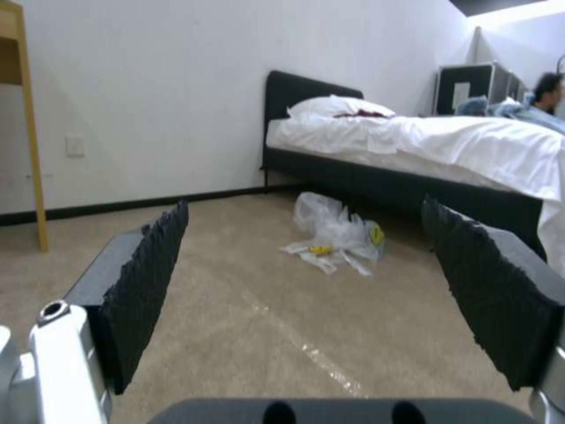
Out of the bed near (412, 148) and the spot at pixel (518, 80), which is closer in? the bed near (412, 148)
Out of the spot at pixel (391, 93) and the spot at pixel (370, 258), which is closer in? the spot at pixel (370, 258)
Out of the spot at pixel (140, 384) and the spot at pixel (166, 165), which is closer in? the spot at pixel (140, 384)
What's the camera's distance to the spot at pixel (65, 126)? about 1.65 meters
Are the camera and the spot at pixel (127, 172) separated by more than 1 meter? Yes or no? yes
